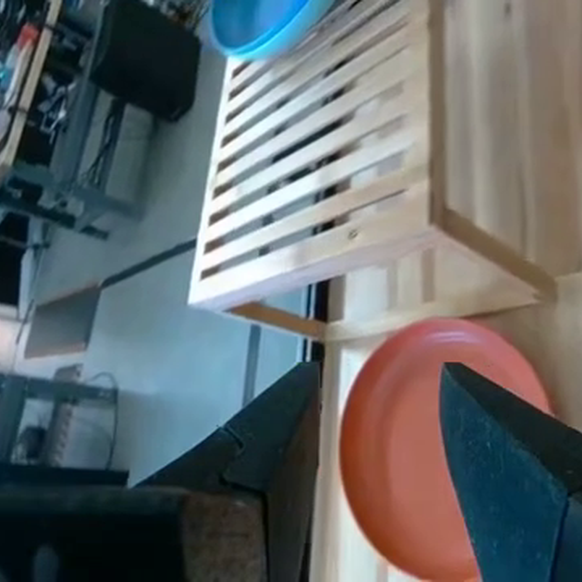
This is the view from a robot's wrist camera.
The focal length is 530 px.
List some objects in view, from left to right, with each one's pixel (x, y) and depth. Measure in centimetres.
- wooden dish rack: [330, 157]; 38.2 cm
- red plate: [401, 497]; 43.8 cm

